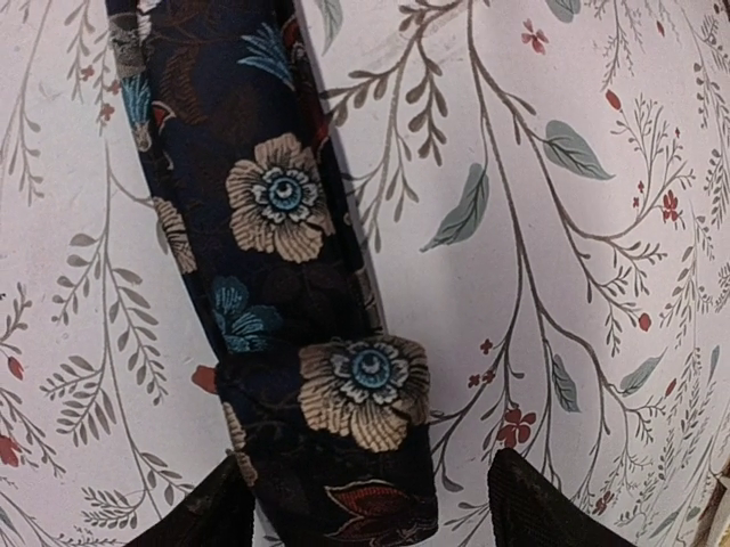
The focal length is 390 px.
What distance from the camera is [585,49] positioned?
103 mm

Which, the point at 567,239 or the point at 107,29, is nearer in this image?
the point at 107,29

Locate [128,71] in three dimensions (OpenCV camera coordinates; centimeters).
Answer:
(-5.4, -4.5, 6.8)

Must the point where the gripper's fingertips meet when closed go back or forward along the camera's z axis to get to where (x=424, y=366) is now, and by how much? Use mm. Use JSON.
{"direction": "back", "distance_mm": 30}

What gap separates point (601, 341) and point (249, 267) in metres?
0.118

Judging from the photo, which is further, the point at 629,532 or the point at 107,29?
the point at 629,532

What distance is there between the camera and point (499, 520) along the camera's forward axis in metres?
0.082

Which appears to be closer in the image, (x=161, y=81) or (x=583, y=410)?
(x=161, y=81)

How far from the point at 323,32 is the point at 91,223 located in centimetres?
7.3

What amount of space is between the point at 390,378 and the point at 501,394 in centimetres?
6.6

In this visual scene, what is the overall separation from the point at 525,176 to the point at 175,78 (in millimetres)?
93

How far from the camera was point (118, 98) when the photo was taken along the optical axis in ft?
0.243

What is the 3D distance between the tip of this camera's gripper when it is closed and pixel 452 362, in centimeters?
3.7

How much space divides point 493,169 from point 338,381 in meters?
0.072

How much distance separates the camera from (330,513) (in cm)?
6.1

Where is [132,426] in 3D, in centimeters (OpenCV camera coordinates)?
(-6.3, 4.2, 8.5)

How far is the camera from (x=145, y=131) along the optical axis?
0.072m

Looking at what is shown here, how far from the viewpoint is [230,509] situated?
0.075m

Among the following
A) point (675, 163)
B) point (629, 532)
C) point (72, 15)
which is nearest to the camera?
point (72, 15)

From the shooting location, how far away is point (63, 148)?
72 millimetres

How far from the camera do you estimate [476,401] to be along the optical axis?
0.109 meters

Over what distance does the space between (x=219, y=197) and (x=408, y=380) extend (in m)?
0.050

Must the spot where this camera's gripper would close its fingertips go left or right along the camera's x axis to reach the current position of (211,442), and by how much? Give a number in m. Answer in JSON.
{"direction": "left", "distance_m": 0.043}

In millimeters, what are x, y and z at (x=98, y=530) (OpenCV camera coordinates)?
(-87, 84, 86)

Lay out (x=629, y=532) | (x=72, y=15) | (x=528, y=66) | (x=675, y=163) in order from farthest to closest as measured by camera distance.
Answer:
(x=629, y=532)
(x=675, y=163)
(x=528, y=66)
(x=72, y=15)

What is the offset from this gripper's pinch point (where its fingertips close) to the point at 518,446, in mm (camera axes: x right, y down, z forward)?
(50, 7, 23)

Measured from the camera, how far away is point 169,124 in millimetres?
69
